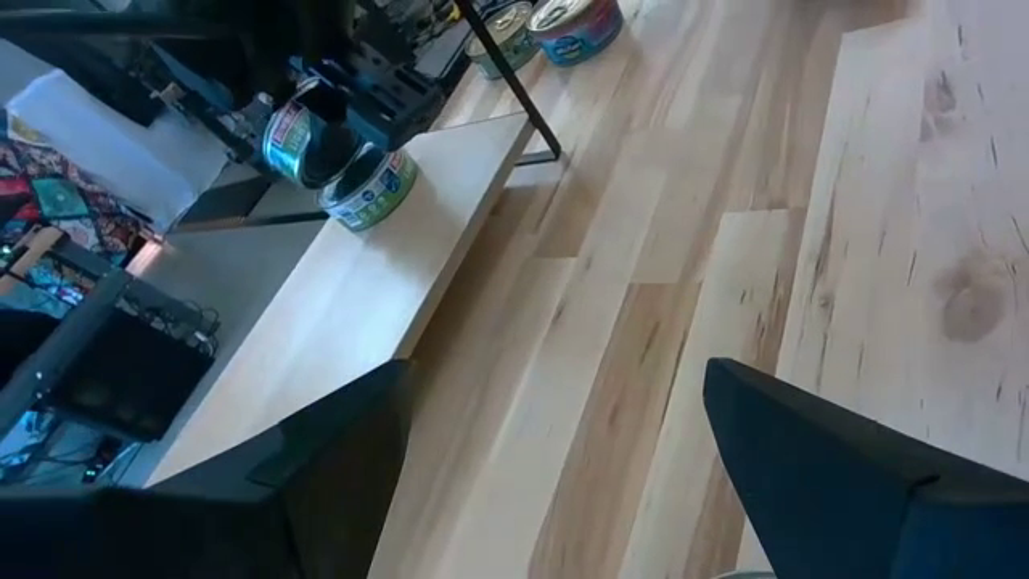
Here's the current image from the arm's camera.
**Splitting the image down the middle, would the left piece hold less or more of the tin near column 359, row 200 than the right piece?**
more

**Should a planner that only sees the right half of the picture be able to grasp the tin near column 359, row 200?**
no

